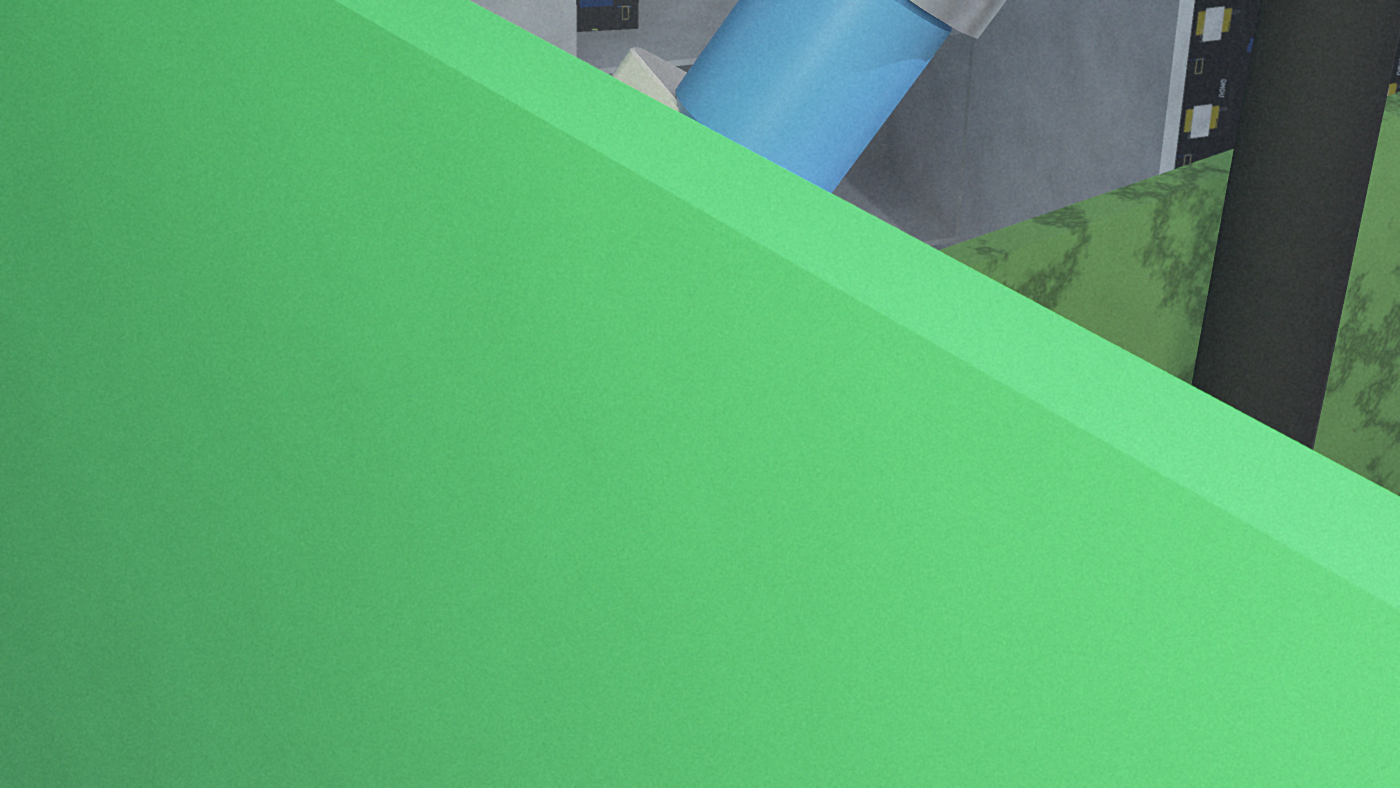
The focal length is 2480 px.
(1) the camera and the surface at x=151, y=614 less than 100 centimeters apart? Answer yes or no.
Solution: Yes.
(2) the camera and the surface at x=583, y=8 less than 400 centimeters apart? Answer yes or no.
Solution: Yes.
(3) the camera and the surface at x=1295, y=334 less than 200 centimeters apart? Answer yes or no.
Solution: Yes.
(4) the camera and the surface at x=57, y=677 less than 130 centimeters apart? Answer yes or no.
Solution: Yes.
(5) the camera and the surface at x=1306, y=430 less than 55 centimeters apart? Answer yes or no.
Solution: No.
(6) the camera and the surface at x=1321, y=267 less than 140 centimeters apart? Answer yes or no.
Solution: Yes.
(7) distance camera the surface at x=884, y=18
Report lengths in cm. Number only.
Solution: 66.7
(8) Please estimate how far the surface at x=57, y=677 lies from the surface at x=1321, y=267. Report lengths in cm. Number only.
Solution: 53.2
